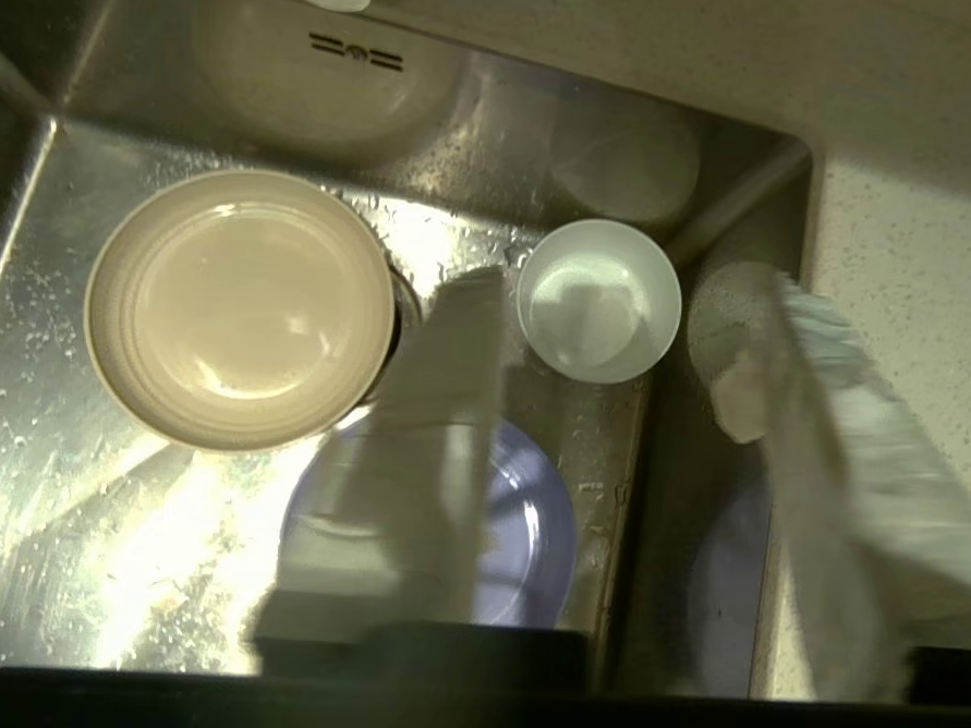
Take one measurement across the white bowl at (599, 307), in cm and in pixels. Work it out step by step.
True span ≈ 12.2 cm
Endpoints: (599, 219), (599, 384)
Span in pixels = 384 − 219 = 165 px
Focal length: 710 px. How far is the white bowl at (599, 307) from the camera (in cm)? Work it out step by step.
Depth = focal length × true span ÷ span in pixels = 710 × 12.2 ÷ 165 = 52.5 cm
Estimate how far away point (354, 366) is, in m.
0.502
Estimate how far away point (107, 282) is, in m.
0.479
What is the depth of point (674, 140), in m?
0.406
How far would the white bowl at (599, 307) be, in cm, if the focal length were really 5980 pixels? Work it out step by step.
Depth = focal length × true span ÷ span in pixels = 5980 × 12.2 ÷ 165 = 442.2 cm
